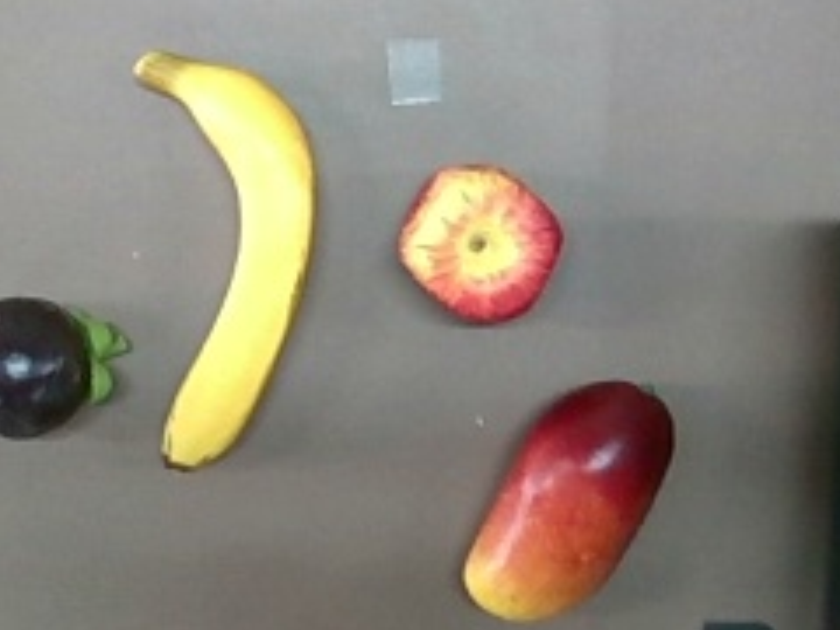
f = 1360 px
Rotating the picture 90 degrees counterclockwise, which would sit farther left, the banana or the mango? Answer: the banana
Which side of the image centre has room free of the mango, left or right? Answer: left
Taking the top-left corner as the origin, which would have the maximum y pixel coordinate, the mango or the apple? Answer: the mango
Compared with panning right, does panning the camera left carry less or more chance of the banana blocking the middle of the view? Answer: more
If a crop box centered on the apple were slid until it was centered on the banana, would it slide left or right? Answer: left
